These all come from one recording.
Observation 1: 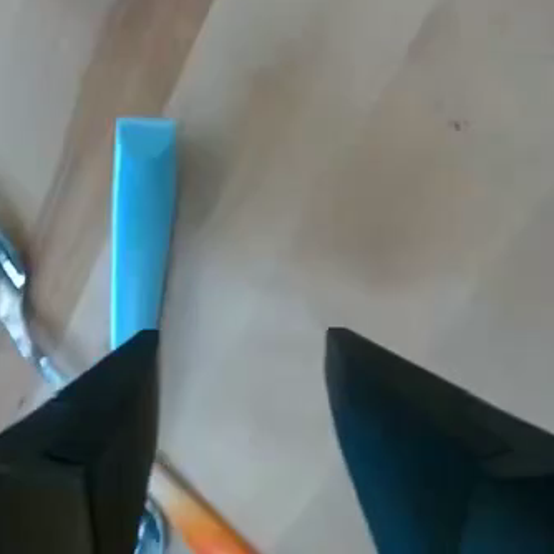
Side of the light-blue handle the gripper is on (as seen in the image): right
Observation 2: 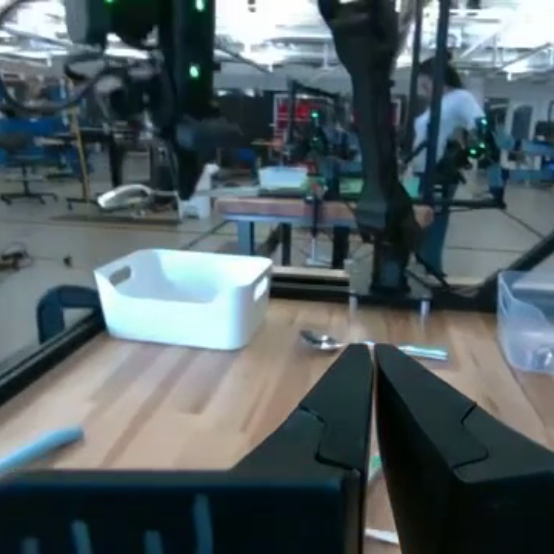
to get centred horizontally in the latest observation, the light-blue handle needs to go right.
